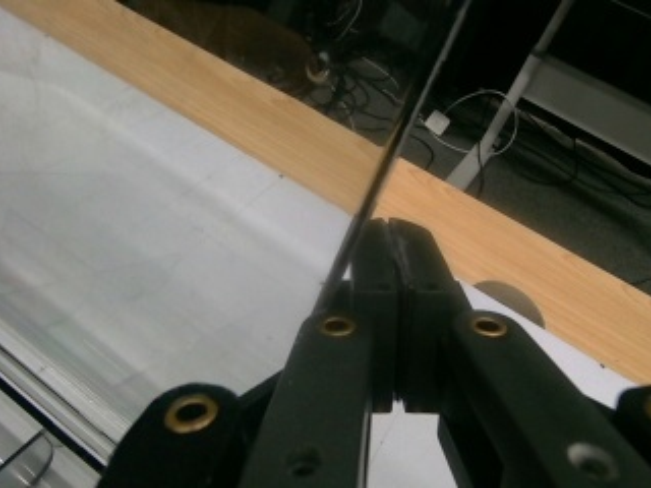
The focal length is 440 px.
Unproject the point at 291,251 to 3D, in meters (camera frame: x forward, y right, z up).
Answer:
(0.229, -0.017, -0.004)

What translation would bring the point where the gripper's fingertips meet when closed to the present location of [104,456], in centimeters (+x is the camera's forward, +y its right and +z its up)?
(0.5, -7.2, -4.8)

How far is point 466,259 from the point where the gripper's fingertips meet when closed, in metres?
0.178

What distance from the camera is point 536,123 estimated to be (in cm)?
175.0

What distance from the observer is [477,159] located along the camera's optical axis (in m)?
1.492

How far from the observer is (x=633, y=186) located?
163.2 centimetres

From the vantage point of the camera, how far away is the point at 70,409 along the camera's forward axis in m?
0.123

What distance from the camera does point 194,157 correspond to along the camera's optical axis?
0.261m

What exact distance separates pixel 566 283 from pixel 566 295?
1.0 centimetres

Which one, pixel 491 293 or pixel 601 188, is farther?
pixel 601 188

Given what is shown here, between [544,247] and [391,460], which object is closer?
[391,460]

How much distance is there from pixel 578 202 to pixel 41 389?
168.3cm

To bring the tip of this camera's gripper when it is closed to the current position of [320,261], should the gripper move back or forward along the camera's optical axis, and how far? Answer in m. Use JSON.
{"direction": "forward", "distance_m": 0.116}

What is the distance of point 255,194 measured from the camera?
0.822 ft

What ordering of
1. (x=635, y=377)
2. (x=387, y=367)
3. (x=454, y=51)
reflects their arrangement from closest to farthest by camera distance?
(x=387, y=367)
(x=635, y=377)
(x=454, y=51)

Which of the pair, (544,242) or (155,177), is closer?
(155,177)

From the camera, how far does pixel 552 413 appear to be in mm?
52

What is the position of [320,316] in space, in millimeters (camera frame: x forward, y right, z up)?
(77, -1, -12)

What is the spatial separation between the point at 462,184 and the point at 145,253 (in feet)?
4.296

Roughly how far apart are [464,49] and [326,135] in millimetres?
1267

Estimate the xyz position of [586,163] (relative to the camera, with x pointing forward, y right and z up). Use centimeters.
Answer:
(167.6, 103.0, 31.7)

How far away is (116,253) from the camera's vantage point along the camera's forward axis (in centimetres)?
20.9

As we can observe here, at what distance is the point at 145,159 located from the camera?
253 mm

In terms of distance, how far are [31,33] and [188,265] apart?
0.743ft

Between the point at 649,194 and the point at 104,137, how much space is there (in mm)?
1940

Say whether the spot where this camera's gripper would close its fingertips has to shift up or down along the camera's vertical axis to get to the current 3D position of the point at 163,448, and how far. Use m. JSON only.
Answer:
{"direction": "down", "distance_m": 0.018}

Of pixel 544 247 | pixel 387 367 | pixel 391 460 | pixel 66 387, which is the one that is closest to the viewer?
pixel 387 367
